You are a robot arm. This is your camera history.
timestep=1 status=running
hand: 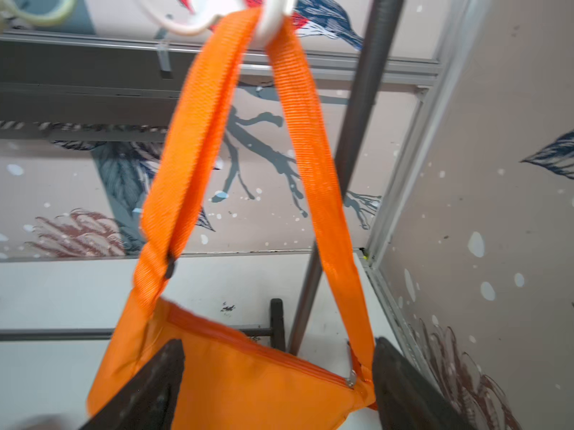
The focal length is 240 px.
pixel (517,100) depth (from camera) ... 12 inches
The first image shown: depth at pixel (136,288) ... 6 inches
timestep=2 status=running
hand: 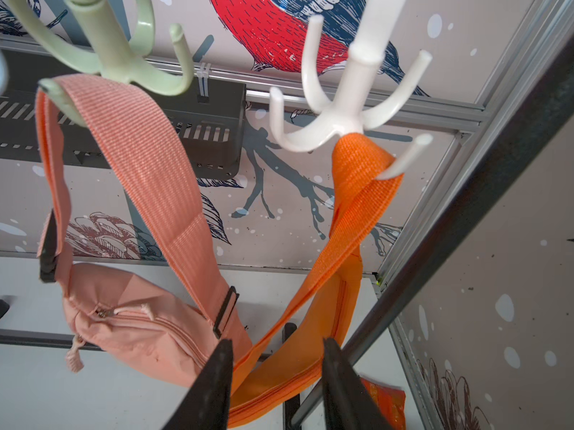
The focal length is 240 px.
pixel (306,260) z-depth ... 26 inches
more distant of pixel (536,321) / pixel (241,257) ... pixel (241,257)
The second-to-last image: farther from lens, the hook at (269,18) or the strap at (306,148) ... the strap
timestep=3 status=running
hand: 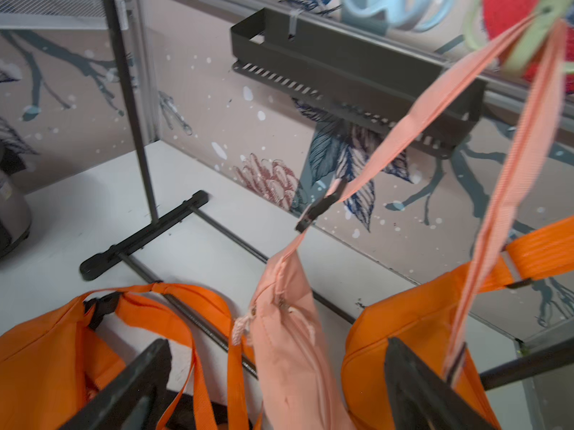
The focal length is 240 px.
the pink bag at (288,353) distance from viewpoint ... 12 inches
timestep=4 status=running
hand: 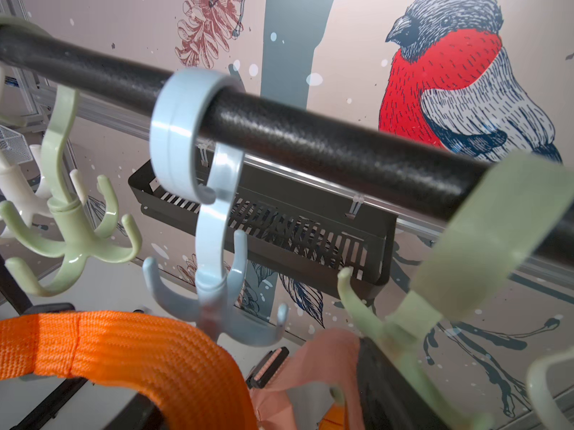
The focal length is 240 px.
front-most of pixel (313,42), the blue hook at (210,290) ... the blue hook at (210,290)
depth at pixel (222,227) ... 4 inches
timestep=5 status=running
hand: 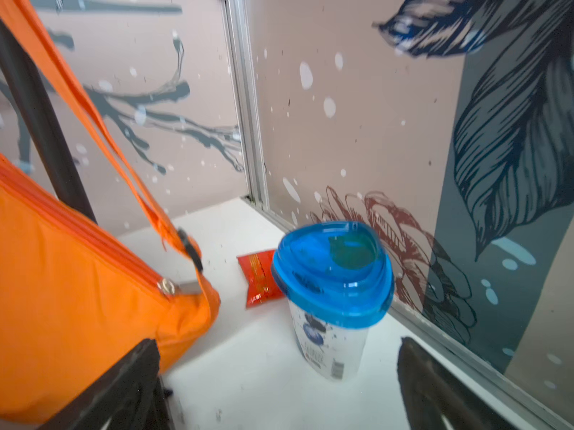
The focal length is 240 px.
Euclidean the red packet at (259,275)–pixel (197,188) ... 13 inches
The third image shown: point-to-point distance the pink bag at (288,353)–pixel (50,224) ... 22 inches
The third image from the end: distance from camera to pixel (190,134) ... 31 inches
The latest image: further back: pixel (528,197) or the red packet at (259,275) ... the red packet at (259,275)
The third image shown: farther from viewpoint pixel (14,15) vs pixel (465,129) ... pixel (14,15)
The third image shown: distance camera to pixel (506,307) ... 23 inches
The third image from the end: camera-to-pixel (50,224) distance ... 20 inches
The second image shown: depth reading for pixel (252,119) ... 17 inches
